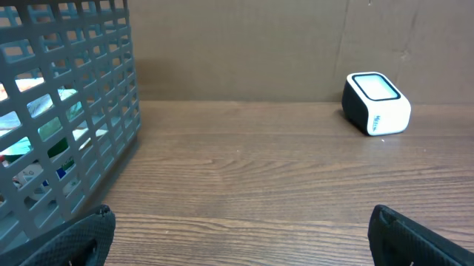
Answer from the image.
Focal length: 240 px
Input: What distance is the basket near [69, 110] from the robot's fingertips? A rough figure will do.
Output: The fingertips are 24 cm from the basket.
